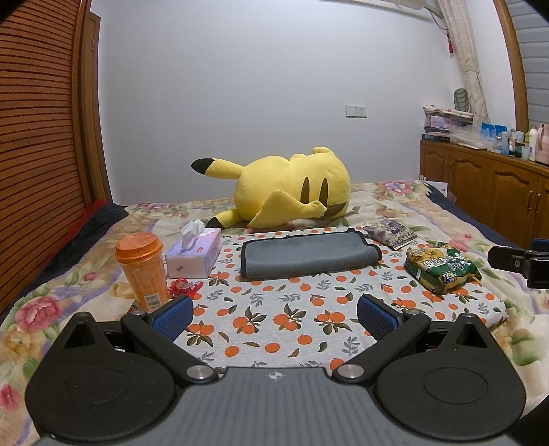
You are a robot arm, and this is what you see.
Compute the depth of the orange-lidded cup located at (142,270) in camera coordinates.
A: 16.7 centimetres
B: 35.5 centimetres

B

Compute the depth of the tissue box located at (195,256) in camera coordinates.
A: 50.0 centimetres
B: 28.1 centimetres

A

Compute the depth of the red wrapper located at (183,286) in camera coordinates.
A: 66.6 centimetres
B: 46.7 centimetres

B

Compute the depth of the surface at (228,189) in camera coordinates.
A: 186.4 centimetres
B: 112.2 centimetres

A

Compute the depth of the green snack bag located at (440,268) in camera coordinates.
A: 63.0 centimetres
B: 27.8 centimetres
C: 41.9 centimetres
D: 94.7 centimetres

C

